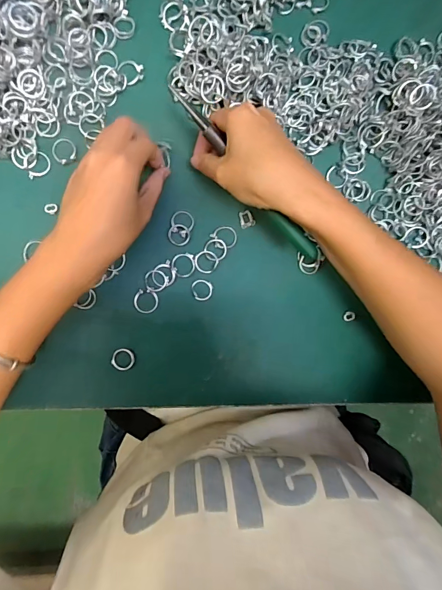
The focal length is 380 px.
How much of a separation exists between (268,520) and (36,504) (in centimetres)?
112.4

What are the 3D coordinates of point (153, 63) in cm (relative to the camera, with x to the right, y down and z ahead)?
(-6.2, -21.4, 34.4)

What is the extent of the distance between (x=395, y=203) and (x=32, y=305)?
34.1cm

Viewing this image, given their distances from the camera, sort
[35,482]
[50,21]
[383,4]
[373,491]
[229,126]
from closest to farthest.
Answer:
[373,491] → [229,126] → [50,21] → [383,4] → [35,482]

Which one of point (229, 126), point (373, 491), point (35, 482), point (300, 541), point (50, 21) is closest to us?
point (300, 541)

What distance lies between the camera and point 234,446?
0.294 metres

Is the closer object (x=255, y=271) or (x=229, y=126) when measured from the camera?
(x=229, y=126)

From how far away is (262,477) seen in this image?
0.814 ft

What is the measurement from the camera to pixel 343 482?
244 millimetres

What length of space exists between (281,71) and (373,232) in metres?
0.195

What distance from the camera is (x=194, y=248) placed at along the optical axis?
0.352m

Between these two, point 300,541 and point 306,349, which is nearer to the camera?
point 300,541

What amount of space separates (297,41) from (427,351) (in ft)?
1.001

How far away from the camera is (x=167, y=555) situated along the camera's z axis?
0.203 meters

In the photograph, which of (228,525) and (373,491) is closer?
(228,525)

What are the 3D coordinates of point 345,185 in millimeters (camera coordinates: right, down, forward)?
(121, -107, 375)

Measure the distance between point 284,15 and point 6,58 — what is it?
25.6cm

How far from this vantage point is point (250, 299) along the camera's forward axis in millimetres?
366

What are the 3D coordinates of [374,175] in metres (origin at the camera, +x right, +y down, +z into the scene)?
(0.150, -0.118, 0.379)

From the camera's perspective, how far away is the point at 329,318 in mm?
381

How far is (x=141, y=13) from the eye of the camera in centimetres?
34.0

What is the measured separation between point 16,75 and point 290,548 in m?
0.405

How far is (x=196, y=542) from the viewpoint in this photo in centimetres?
21.1
